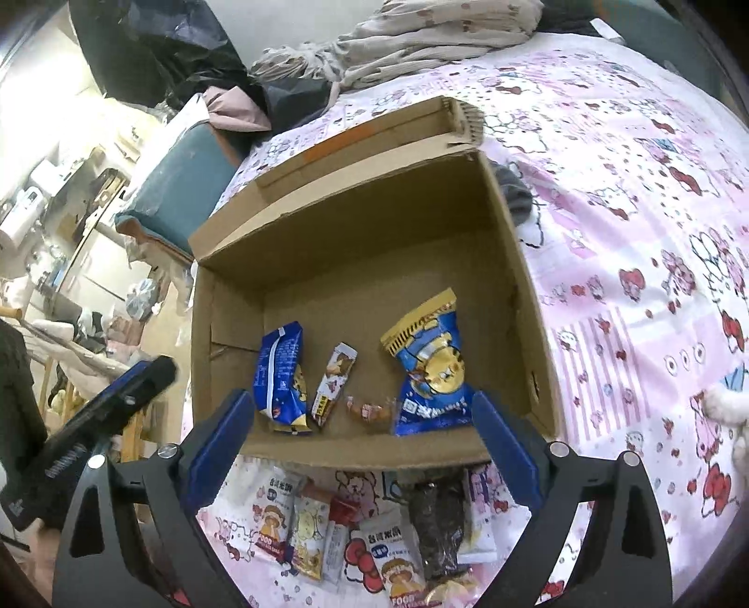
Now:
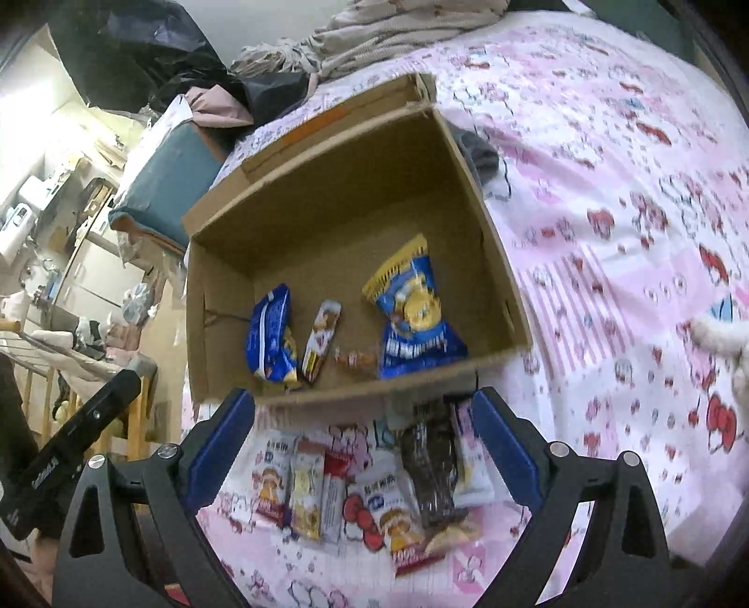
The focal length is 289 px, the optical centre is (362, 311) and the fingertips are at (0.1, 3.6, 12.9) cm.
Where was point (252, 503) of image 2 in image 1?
[251, 534]
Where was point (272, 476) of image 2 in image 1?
[274, 514]
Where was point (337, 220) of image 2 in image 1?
[358, 256]
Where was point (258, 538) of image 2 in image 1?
[256, 567]
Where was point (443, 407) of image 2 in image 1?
[456, 469]
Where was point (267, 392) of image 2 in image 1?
[272, 431]
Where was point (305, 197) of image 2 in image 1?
[326, 231]
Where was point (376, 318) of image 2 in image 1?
[394, 371]
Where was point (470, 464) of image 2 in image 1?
[477, 528]
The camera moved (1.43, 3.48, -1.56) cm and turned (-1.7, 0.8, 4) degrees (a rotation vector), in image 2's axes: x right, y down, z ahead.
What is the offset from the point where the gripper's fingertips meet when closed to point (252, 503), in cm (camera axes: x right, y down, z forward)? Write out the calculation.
In image 1: (251, 534)
Lens distortion: too large to triangulate
Depth ≈ 25.7 cm
Right of the camera ≈ -12.5 cm
Down from the camera ≈ 21.8 cm
From the fingertips = (right, down, depth) − fingertips = (-12.5, 21.8, 25.7) − (0.1, 3.6, 12.9) = (-12.6, 18.2, 12.8) cm
Would the fingertips close on that exact spot? no
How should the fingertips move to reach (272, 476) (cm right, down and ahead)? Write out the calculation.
In image 1: (274, 514)
Lens distortion: too large to triangulate
Depth ≈ 24.4 cm
Right of the camera ≈ -9.0 cm
Down from the camera ≈ 16.5 cm
From the fingertips = (right, down, depth) − fingertips = (-9.0, 16.5, 24.4) − (0.1, 3.6, 12.9) = (-9.1, 12.9, 11.5) cm
Would the fingertips close on that exact spot? no
